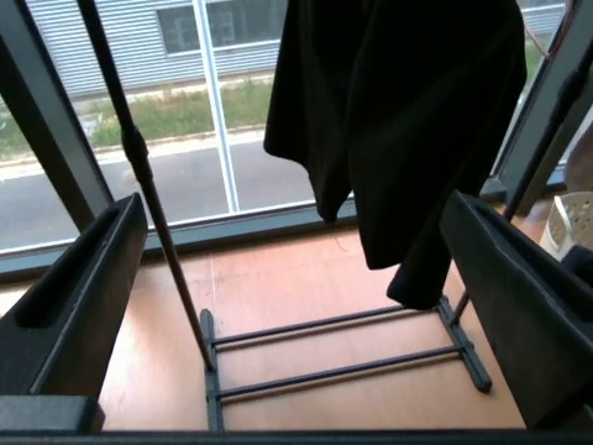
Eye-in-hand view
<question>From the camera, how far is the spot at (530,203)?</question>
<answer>approximately 148.4cm</answer>
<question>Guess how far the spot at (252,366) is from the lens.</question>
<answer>approximately 111.6cm</answer>
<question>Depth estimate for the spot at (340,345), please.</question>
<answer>approximately 116.6cm</answer>
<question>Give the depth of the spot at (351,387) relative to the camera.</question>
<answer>approximately 108.2cm</answer>
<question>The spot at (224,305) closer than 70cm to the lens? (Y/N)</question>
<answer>N</answer>
